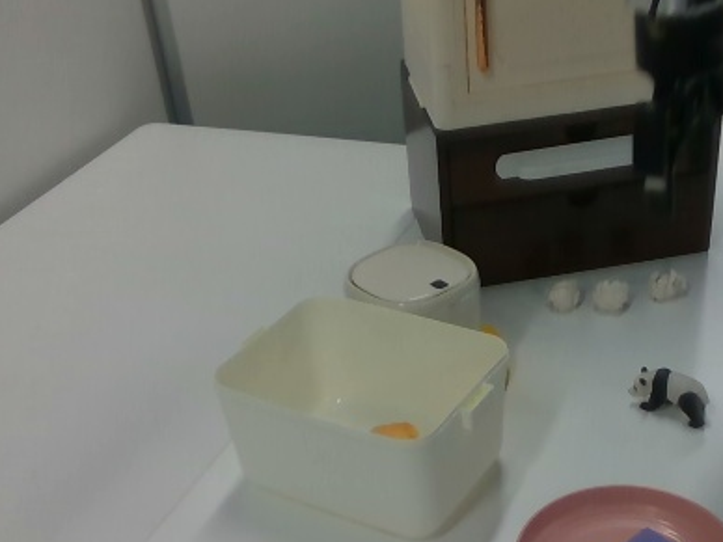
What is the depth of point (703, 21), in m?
0.895
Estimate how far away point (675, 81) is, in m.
0.919
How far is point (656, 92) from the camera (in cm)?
93.2
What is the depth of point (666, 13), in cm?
89.6
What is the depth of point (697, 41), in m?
0.900
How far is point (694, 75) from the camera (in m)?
0.916
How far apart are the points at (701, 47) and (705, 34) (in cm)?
1.0
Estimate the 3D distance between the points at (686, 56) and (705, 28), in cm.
2.5
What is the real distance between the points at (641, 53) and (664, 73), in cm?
2.6
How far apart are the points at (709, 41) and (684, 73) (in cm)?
3.0
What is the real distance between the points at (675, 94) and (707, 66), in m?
0.032
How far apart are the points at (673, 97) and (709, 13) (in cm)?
6.9
